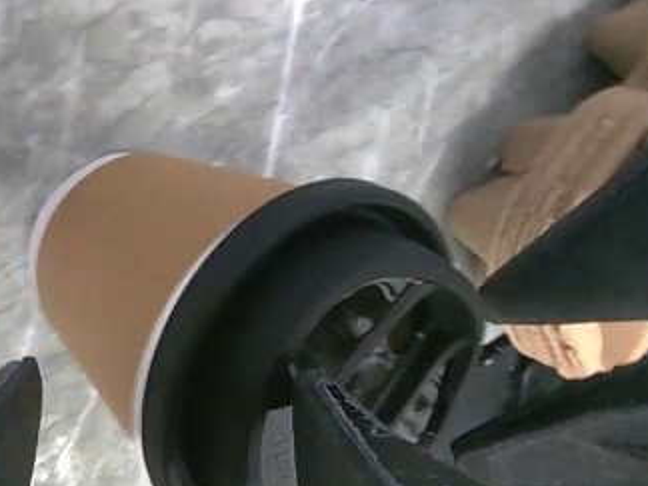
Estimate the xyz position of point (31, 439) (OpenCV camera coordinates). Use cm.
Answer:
(-5.3, 3.6, 13.5)

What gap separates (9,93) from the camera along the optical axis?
205mm

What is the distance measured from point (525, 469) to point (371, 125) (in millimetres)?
169

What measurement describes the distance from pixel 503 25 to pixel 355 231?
20.5 cm

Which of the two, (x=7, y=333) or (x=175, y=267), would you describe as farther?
(x=7, y=333)

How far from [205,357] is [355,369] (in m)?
0.031

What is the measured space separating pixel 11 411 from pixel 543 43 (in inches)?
11.95

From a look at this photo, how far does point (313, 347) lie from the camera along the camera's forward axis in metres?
0.155

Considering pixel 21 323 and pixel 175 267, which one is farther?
pixel 21 323

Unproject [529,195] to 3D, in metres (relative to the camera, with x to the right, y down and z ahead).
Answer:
(0.075, -0.017, 0.308)

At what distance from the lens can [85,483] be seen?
0.264 m

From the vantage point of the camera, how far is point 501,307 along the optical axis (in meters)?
0.217

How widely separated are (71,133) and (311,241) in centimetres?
9.8

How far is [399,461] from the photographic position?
9.9 centimetres

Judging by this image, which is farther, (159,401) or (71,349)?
(71,349)

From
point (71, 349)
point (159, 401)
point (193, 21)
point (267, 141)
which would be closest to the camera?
point (159, 401)

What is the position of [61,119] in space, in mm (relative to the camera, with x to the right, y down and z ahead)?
(-75, -36, 218)

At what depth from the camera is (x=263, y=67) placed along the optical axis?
26.2cm

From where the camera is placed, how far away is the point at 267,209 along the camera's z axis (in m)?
0.161

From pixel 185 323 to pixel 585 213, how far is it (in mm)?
102

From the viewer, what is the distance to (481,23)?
329 millimetres

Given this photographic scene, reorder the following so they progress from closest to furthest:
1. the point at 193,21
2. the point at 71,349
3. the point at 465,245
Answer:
1. the point at 71,349
2. the point at 193,21
3. the point at 465,245

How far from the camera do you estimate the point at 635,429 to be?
14.4 centimetres
